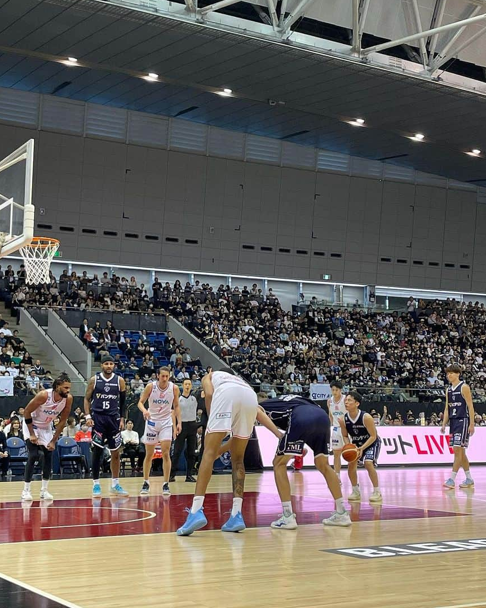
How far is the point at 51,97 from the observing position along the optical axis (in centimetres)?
3467

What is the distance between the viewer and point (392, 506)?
12749 millimetres

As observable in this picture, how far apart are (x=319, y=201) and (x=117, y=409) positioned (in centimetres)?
2904

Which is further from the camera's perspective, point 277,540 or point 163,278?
point 163,278

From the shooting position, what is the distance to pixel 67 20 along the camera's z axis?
24235 mm

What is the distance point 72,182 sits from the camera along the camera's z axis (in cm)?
3517

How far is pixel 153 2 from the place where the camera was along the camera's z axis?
23.3m

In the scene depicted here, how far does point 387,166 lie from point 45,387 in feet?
85.0

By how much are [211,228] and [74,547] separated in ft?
100

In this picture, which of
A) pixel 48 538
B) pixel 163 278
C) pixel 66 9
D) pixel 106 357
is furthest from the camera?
pixel 163 278

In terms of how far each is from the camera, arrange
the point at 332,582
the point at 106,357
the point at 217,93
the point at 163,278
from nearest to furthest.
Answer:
the point at 332,582
the point at 106,357
the point at 217,93
the point at 163,278

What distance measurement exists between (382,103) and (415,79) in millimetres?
3471

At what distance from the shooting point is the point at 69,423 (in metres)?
19.9

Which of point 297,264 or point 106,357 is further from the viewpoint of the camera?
point 297,264

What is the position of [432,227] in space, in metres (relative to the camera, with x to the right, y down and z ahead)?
(9.54, -3.87, 43.50)

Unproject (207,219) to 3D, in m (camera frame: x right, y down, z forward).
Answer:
(-1.58, -3.75, 38.23)

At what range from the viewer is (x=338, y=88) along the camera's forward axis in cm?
2952

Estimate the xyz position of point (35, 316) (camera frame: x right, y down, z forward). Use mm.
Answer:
(-6977, 408, 28939)

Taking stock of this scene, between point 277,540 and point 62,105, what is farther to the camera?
point 62,105

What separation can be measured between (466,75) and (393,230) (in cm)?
1368

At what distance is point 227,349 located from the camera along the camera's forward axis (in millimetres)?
30363

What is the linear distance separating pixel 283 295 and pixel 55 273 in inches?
436

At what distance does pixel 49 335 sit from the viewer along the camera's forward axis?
27.8 m
